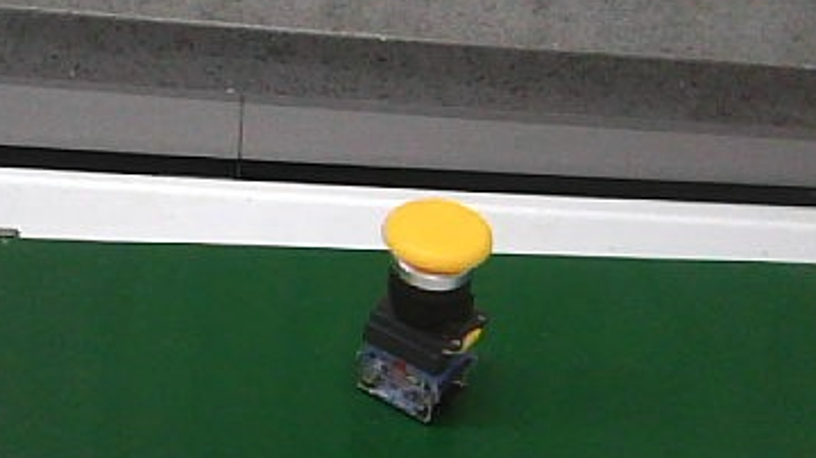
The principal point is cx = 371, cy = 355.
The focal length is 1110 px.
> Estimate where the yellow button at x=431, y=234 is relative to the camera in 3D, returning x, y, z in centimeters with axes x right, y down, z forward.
2.0, -4.0, 36.8
